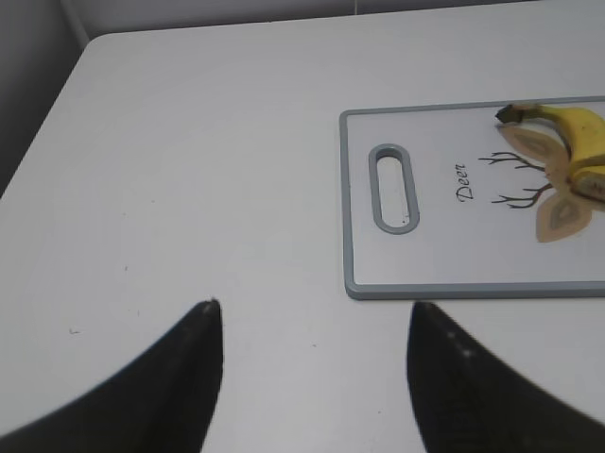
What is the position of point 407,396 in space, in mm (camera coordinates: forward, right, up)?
(321, 70, -127)

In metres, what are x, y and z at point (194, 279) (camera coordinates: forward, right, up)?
(0.395, -0.095, -0.057)

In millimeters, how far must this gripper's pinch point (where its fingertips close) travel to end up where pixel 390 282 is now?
259

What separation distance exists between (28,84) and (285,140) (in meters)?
0.39

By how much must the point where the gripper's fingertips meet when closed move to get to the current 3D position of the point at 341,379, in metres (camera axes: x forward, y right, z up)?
(0.212, 0.024, -0.087)

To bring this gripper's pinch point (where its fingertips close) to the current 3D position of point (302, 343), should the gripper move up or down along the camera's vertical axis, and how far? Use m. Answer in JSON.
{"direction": "down", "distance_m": 0.067}

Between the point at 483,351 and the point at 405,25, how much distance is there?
597mm

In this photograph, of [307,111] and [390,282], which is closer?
[390,282]

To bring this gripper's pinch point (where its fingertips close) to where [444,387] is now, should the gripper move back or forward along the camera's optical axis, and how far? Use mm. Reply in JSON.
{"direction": "back", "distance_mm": 29}

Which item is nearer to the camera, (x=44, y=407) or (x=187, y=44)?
(x=44, y=407)

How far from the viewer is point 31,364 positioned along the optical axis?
1.183ft

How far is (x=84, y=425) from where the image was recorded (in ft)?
0.22

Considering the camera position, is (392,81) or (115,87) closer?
(392,81)

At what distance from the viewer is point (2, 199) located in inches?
18.85

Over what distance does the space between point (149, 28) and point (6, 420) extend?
0.56 m

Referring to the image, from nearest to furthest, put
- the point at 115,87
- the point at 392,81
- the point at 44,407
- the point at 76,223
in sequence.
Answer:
the point at 44,407, the point at 76,223, the point at 392,81, the point at 115,87

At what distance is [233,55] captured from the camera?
1.998 ft

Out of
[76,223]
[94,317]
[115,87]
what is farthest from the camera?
[115,87]

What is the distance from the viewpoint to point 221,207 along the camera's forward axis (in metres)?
0.44

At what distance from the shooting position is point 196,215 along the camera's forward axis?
1.445 ft

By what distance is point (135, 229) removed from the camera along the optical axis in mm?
436

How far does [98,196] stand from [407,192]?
0.999 ft

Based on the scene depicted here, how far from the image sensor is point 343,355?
1.123ft

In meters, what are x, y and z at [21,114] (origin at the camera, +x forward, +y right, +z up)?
(0.616, -0.374, 0.129)

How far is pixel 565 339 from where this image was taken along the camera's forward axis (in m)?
0.34

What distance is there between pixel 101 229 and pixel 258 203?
0.490ft

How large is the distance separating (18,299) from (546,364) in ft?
1.38
